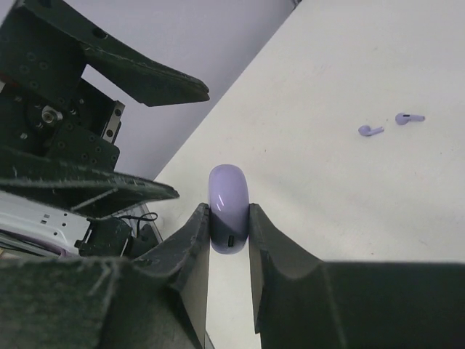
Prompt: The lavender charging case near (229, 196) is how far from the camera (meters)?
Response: 0.137 m or so.

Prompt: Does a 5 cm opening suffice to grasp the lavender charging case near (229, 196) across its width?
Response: Yes

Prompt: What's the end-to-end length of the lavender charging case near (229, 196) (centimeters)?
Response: Roughly 4.7 cm at its longest.

